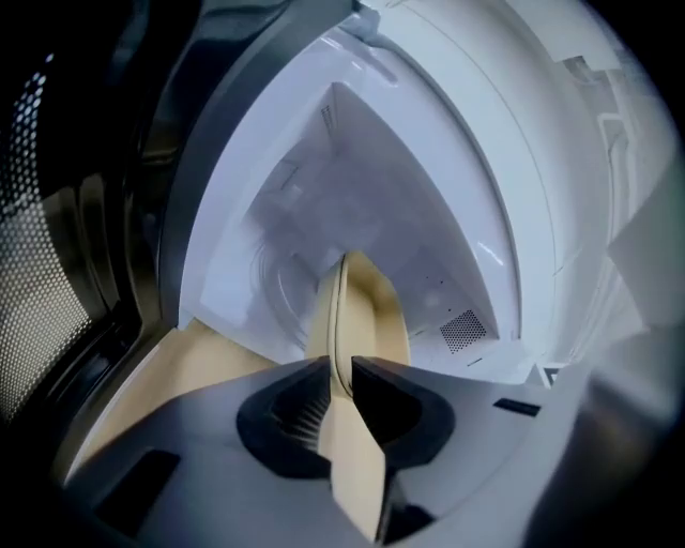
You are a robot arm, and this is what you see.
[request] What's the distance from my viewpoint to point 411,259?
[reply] 375 millimeters
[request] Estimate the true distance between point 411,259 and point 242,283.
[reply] 353 millimeters
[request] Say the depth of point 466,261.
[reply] 99 millimeters
